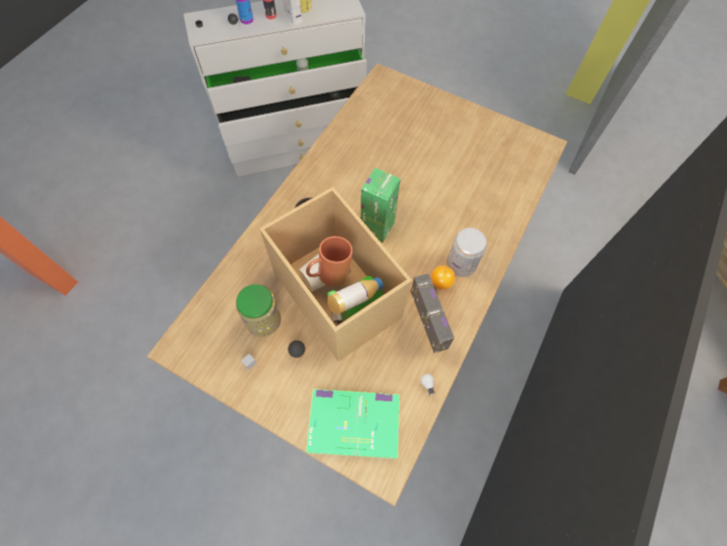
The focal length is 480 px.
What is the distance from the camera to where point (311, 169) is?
1.437 m

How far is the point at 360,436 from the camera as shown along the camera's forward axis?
1.084 m

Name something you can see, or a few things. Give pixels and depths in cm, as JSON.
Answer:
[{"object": "jar", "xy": [466, 251], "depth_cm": 117.5}, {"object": "box", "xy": [380, 202], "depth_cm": 116.9}, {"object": "ball", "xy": [296, 349], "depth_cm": 114.8}]

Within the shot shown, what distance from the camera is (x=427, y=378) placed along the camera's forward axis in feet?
3.720

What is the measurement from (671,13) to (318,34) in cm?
127.9

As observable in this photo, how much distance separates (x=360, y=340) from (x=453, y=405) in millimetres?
941

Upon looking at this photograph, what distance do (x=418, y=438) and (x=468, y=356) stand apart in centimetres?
97.4

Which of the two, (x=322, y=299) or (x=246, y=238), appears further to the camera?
(x=246, y=238)

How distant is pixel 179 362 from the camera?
117.1cm

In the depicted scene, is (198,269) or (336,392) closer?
(336,392)

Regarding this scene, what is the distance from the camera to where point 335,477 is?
5.929 feet

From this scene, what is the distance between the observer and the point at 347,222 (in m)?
1.169

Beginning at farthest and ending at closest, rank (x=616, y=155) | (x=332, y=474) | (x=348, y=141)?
(x=616, y=155)
(x=332, y=474)
(x=348, y=141)

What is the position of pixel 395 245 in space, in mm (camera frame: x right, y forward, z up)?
(89, 1328, 77)

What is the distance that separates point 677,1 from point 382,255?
4.801 ft

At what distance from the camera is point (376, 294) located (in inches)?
45.27

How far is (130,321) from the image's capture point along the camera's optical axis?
2067 millimetres

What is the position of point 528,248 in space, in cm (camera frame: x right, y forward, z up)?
(77.7, 226.2, 11.3)
